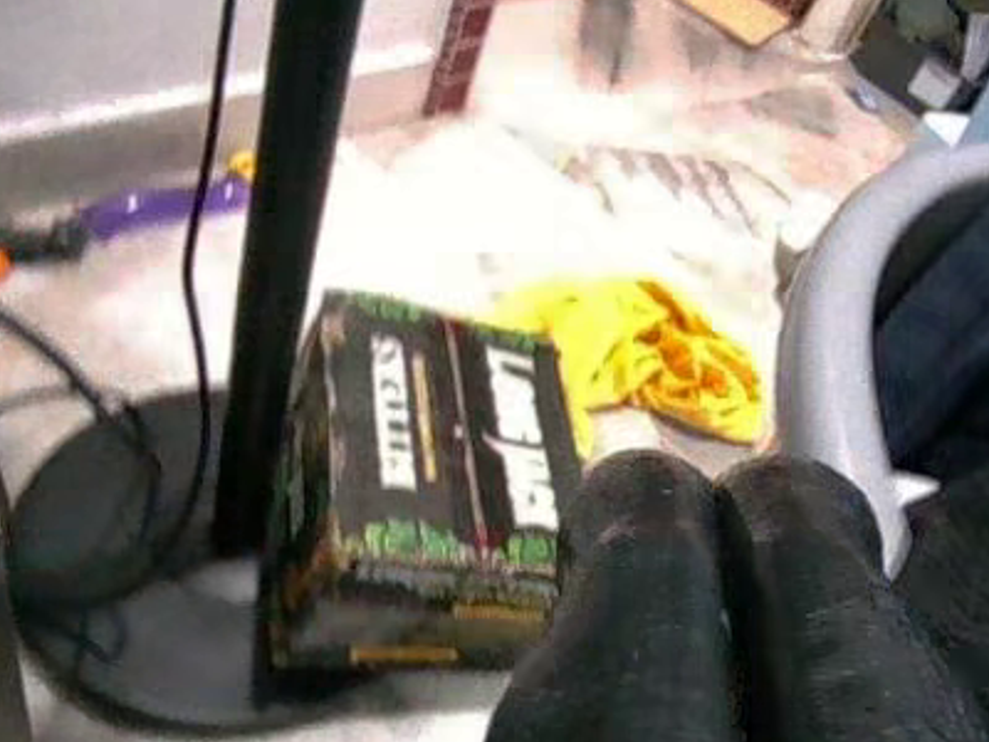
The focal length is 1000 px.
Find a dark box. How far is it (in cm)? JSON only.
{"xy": [426, 486], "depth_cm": 70.6}
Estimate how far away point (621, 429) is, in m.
1.057
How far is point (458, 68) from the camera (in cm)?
123.4
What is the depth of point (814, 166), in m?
1.589
